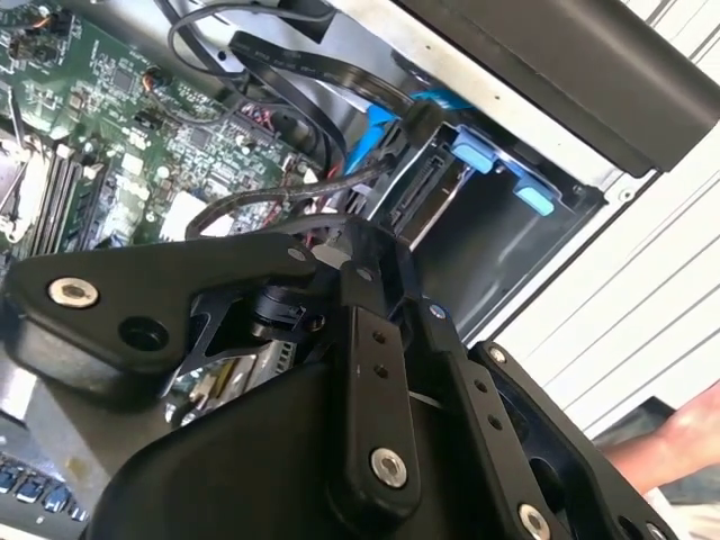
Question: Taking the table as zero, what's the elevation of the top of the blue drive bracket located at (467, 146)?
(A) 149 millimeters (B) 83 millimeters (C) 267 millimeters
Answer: A

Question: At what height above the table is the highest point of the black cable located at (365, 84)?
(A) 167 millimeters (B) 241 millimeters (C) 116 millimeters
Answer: A

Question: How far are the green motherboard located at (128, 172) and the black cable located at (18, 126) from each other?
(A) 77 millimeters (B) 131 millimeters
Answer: A

